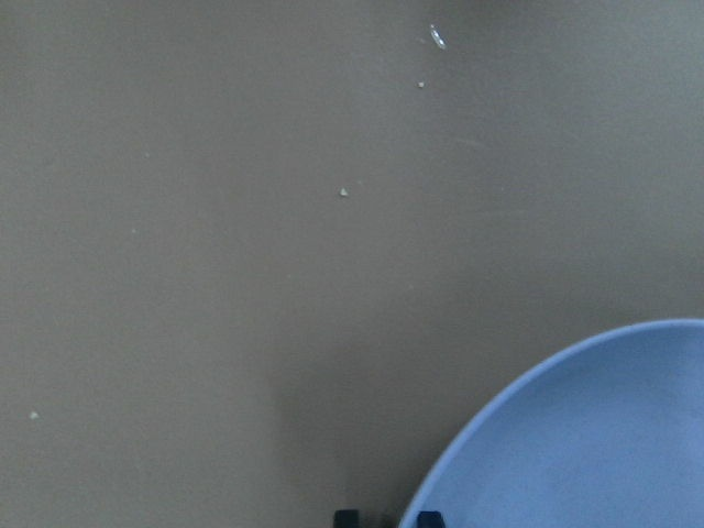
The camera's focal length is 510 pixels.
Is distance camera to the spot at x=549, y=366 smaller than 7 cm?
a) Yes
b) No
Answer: b) No
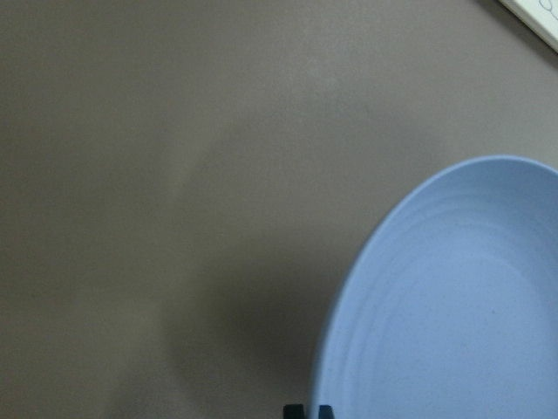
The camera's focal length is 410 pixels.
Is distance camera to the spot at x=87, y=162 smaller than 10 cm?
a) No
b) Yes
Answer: a) No
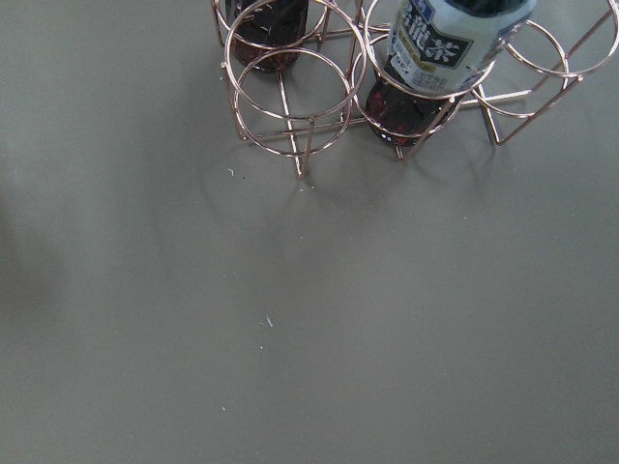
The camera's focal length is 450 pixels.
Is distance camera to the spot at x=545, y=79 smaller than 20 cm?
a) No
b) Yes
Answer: a) No
